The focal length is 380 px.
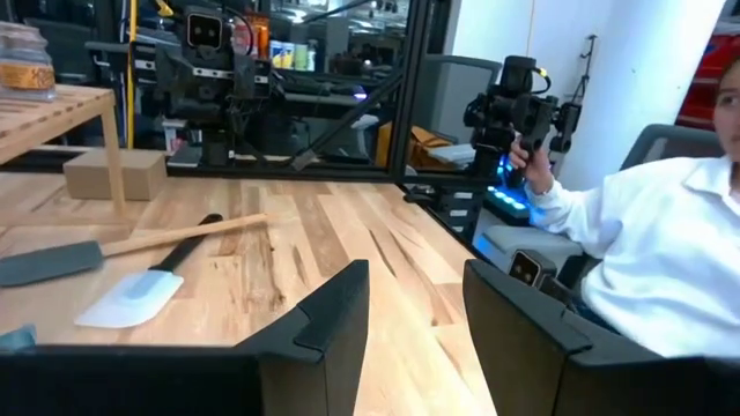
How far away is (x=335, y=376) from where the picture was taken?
6.6 cm

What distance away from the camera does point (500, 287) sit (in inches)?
3.27

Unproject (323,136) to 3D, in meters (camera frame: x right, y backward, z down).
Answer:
(-0.099, -0.752, -0.152)

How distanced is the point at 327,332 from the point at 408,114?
747mm

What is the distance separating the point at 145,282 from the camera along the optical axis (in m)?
0.37

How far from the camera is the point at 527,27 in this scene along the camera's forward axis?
7.115ft

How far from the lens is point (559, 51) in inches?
84.72

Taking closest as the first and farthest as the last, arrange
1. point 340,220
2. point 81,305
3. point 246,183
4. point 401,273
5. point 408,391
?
1. point 408,391
2. point 81,305
3. point 401,273
4. point 340,220
5. point 246,183

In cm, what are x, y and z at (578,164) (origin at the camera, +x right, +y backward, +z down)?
(120.8, -218.8, -28.3)

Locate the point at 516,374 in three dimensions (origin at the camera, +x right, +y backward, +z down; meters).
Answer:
(0.028, -0.072, 0.031)

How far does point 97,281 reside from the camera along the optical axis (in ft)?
1.20

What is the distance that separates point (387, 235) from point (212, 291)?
263mm

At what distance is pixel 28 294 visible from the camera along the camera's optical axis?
338 millimetres

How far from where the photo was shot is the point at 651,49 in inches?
72.87

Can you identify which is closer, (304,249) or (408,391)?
(408,391)

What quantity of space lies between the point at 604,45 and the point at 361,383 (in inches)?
94.84

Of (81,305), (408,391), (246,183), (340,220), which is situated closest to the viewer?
(408,391)

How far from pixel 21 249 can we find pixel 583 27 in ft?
8.33

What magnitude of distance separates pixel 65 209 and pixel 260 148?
37.2 cm

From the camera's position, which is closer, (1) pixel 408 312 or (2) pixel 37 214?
(1) pixel 408 312

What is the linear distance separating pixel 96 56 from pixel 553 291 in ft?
3.84

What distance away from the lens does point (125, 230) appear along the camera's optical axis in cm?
46.5

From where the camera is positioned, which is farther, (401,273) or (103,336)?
(401,273)
